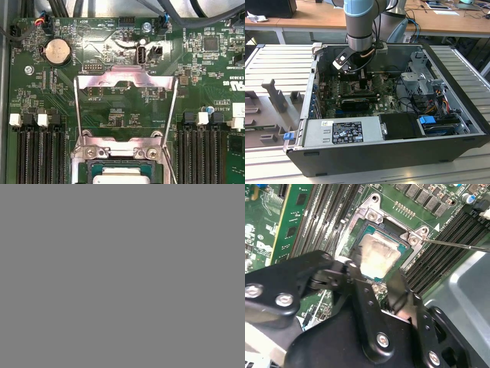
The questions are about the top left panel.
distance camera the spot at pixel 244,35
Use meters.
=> 0.189 m
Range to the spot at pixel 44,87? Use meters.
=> 0.174 m
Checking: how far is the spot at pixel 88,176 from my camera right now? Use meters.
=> 0.164 m
